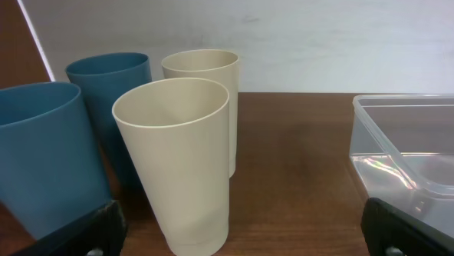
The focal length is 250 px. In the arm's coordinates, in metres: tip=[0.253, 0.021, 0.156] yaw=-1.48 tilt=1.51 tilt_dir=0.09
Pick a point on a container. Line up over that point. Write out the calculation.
Container: at (419, 151)
Going straight down, the gripper lands: below the picture
Offset right in the picture ~ 0.275 m
Offset up in the picture ~ 0.254 m
Picture right, in the arm's axes = (cos(yaw), sin(yaw)) = (cos(-1.48), sin(-1.48)) = (0.091, -0.996)
Picture up, in the arm's axes = (-sin(yaw), cos(yaw)) = (0.996, 0.091)
Move = offset right * picture right + offset up * picture up = 0.275 * (0.091, -0.996) + 0.254 * (0.996, 0.091) = (0.278, -0.251) m
Target = tip + move = (0.253, 0.021) + (0.278, -0.251) = (0.531, -0.230) m
Distance to move = sqrt(0.278**2 + (-0.251)**2) = 0.375 m
Lined up before the move (within 0.02 m)? 0.375 >= 0.02, so no
